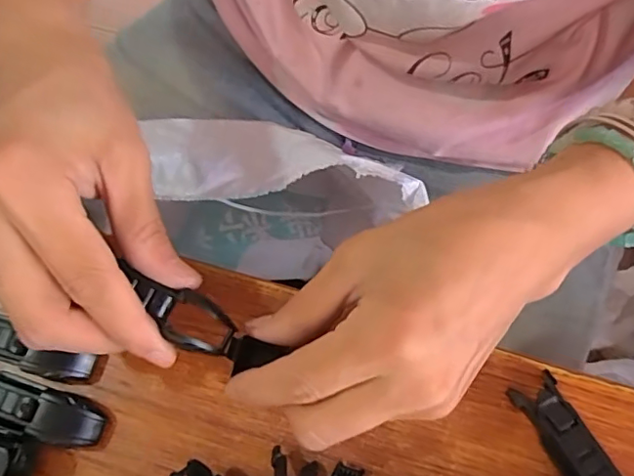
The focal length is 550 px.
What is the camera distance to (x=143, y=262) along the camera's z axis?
0.196 m

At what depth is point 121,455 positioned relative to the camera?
0.223 meters

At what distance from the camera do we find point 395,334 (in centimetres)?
16.1

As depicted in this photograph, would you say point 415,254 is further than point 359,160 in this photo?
No

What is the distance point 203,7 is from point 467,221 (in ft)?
1.063

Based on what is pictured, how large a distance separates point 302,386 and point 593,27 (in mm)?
261

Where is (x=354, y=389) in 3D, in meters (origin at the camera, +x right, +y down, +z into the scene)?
(0.012, 0.050, 0.177)

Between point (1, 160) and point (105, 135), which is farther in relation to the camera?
point (105, 135)

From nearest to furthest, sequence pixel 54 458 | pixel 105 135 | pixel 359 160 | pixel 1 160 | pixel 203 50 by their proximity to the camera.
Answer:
pixel 1 160 → pixel 105 135 → pixel 54 458 → pixel 359 160 → pixel 203 50

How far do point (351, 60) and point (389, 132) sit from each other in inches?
2.00

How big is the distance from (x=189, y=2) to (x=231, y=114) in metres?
0.090

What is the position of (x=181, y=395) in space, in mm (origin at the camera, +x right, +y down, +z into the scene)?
(-57, 67, 229)

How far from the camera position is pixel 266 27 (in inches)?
15.02

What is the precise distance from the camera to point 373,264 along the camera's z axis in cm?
19.2

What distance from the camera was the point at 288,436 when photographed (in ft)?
0.728

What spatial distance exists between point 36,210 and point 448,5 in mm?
211

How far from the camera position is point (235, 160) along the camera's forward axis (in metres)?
0.357

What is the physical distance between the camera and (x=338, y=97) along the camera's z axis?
36.4cm

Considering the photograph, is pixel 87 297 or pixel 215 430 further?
pixel 215 430

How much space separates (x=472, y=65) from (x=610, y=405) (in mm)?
195

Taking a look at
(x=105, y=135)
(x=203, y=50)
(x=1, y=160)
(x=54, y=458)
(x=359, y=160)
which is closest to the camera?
(x=1, y=160)

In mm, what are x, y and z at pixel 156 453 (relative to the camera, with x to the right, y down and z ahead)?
(-65, 89, 222)

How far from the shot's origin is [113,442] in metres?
0.224
